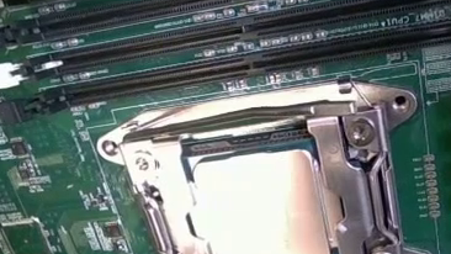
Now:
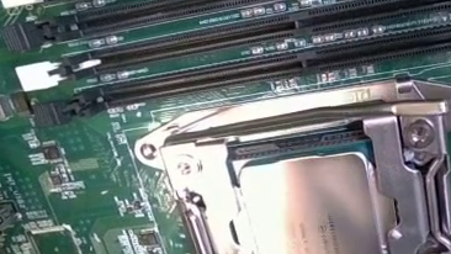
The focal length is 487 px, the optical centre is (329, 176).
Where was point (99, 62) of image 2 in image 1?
[60, 63]
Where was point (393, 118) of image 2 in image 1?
[335, 118]
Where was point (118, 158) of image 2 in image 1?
[82, 154]
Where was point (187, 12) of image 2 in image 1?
[142, 17]
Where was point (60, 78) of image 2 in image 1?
[22, 78]
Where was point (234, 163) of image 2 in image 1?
[190, 159]
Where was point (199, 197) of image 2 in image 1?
[157, 192]
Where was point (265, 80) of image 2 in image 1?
[217, 81]
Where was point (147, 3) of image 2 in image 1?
[104, 8]
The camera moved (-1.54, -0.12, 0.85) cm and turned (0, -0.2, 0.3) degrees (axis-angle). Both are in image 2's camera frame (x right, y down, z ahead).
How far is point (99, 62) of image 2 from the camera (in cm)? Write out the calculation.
Match in image 1: (60, 63)
Lens distortion: small
Corrected for the turn = (60, 63) rotated by (0, 0.2, -0.3) degrees = (62, 65)
Shift in x = 62 - 99 = -37 px
Pixels from centre = 62 - 329 = -267 px
Depth = (focal length * move right - pixels from centre * move ahead) / shift = (487 * (-1.54) - (-267) * 0.85) / (-37) = (-749.98 - (-226.95)) / (-37) = -523.03 / (-37) = 14.1 cm
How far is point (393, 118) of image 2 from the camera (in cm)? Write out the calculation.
Match in image 1: (335, 118)
Lens distortion: small
Corrected for the turn = (335, 118) rotated by (0, 0.2, -0.3) degrees = (336, 118)
Shift in x = 336 - 393 = -57 px
Pixels from centre = 336 - 329 = 7 px
Depth = (focal length * move right - pixels from centre * move ahead) / shift = (487 * (-1.54) - 7 * 0.85) / (-57) = (-749.98 - 5.95) / (-57) = -755.93 / (-57) = 13.3 cm
